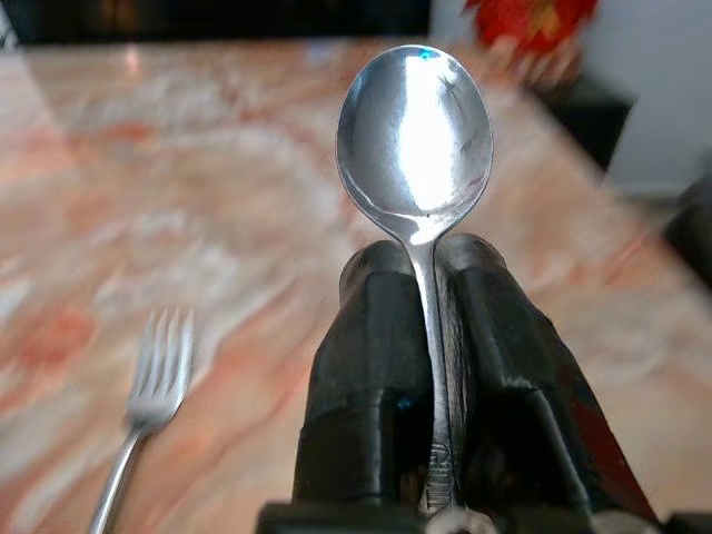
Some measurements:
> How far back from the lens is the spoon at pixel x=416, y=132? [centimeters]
11.7cm
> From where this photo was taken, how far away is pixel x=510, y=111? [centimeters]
49.4cm
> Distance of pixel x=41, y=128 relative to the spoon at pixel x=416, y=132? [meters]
0.517m
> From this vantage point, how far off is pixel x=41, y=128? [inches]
18.8in
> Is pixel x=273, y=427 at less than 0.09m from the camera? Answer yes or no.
no
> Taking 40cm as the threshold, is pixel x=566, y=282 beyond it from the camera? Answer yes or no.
no
